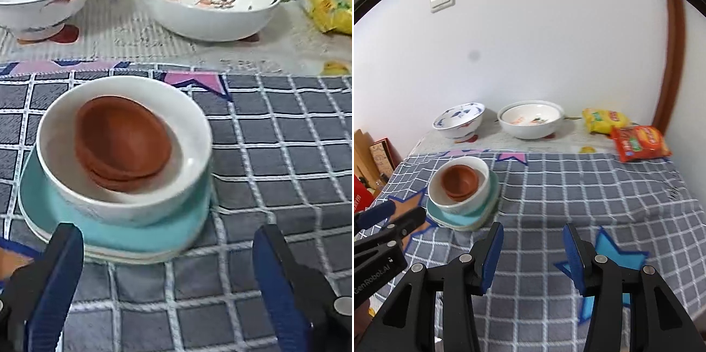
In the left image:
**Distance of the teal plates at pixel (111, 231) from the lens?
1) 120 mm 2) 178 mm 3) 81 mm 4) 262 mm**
4

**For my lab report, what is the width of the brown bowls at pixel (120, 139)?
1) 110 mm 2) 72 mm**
2

